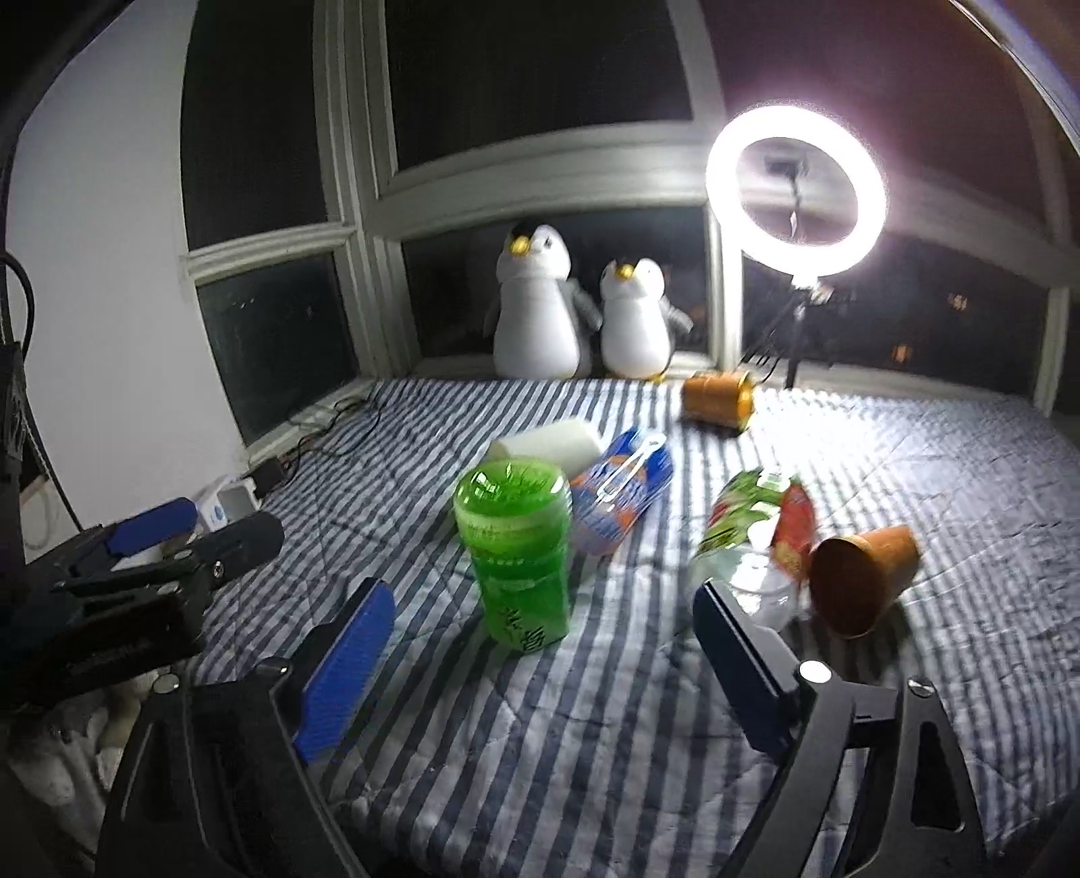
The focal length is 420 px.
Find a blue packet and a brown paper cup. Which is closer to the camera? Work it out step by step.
Blue packet: pixel (621, 494), depth ≈ 31.5 cm
Brown paper cup: pixel (864, 581), depth ≈ 20.9 cm
Depths: 20.9 < 31.5
Answer: brown paper cup
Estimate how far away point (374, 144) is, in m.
0.619
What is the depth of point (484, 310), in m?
0.822
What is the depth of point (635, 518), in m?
0.330
